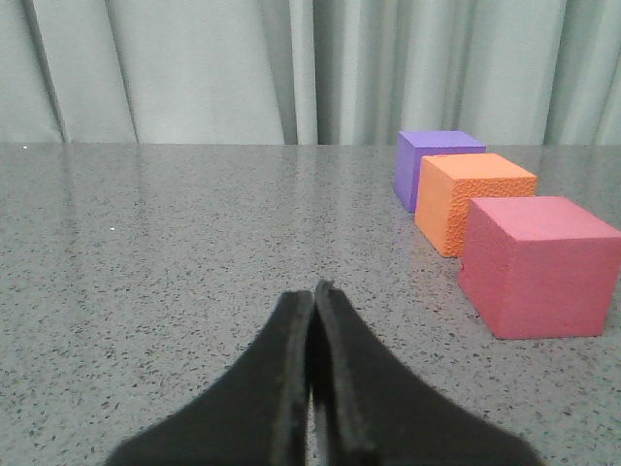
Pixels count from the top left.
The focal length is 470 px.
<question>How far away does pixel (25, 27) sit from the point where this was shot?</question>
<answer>22.6 inches</answer>
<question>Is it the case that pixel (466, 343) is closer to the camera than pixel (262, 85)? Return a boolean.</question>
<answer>true</answer>
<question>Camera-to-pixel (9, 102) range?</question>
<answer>23.8 inches</answer>
